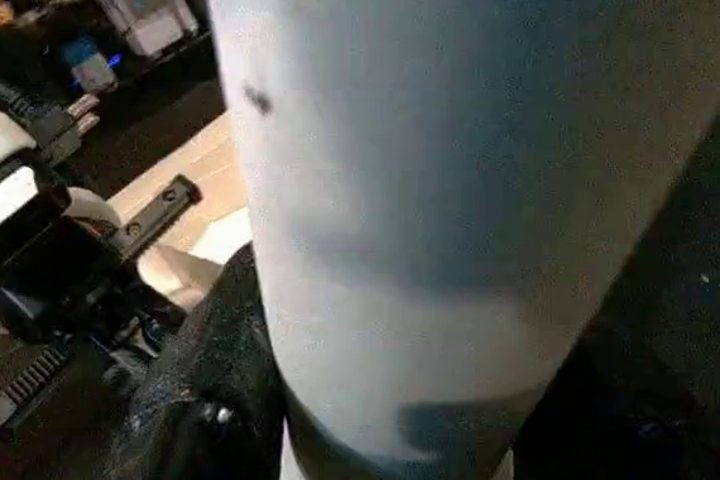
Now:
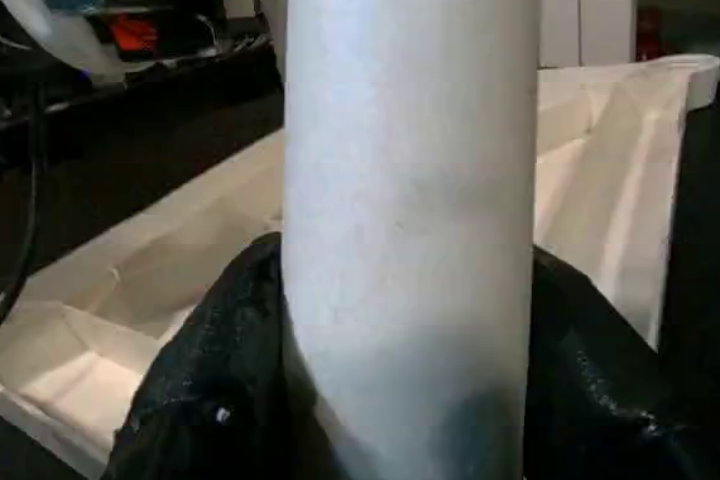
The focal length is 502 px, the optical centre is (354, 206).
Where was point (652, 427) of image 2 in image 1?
on the gripper
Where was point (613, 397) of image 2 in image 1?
on the gripper
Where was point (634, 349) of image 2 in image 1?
on the gripper
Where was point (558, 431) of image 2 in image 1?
on the gripper
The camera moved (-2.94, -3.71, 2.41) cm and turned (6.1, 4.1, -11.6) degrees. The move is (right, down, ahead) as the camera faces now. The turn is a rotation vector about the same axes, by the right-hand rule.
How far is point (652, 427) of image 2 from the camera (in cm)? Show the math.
In image 1: it moves with the camera, so can't triangulate
Estimated depth: about 5.9 cm
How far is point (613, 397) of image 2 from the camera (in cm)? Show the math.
In image 1: it moves with the camera, so can't triangulate
Estimated depth: about 6.4 cm
